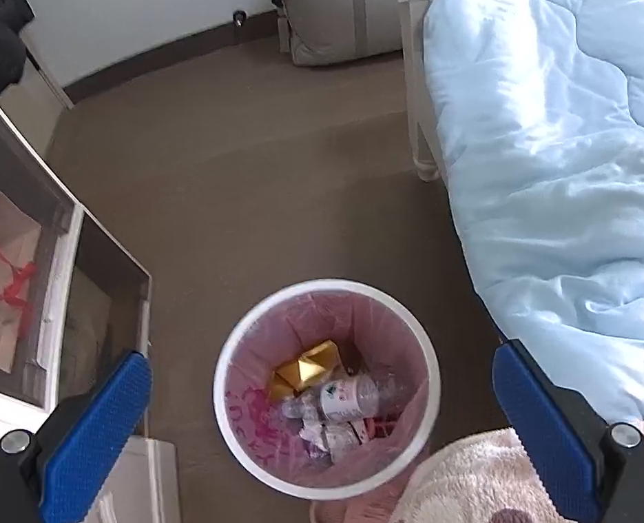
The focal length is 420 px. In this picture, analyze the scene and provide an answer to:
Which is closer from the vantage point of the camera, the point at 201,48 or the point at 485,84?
the point at 485,84

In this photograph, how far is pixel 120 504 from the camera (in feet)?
1.681

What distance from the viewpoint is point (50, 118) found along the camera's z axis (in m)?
1.248

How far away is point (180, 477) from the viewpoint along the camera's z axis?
2.275ft

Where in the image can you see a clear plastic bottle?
[348,394]

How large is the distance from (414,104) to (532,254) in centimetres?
50.1

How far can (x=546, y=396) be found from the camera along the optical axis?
82 millimetres

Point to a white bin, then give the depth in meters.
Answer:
(427, 373), 0.448 meters

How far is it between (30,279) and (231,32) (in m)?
1.078

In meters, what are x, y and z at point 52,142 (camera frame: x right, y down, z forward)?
(-0.972, -0.412, 1.258)

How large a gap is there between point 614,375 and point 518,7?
40.8 centimetres

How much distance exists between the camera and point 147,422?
75.5 centimetres

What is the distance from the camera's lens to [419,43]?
56.7 centimetres

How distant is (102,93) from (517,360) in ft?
5.488

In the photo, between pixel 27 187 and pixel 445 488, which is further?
pixel 27 187

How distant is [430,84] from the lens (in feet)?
1.346

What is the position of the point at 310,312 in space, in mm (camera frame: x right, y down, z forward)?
(-15, 66, 545)

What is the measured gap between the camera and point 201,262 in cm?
91.0

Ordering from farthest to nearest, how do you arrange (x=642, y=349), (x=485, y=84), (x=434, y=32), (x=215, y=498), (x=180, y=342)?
(x=180, y=342) → (x=215, y=498) → (x=434, y=32) → (x=485, y=84) → (x=642, y=349)

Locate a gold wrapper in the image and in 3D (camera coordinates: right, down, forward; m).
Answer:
[306,364], at (-0.022, 0.147, 0.591)
